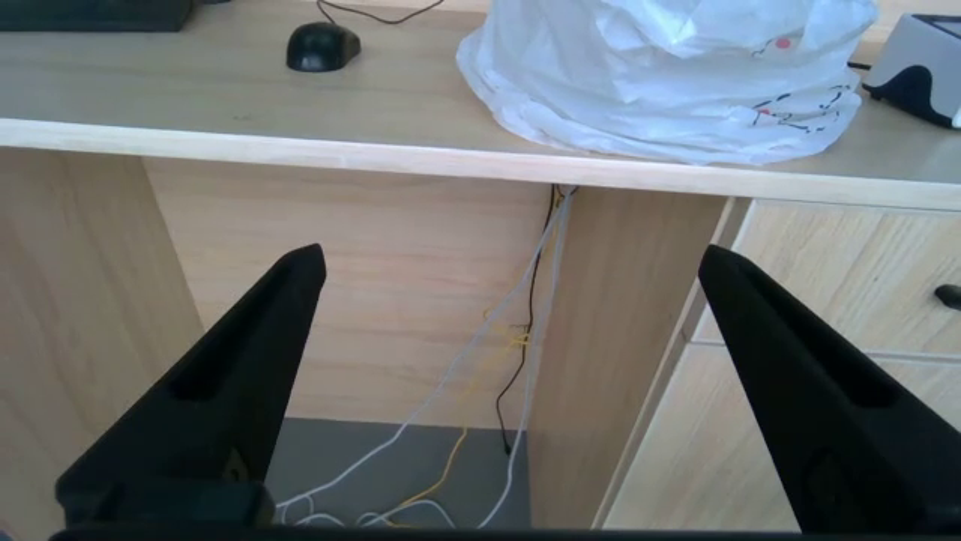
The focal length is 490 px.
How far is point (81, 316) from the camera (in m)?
0.698
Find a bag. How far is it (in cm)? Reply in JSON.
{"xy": [677, 68], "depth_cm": 23.8}
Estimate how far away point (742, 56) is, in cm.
23.6
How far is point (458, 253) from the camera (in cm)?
87.4
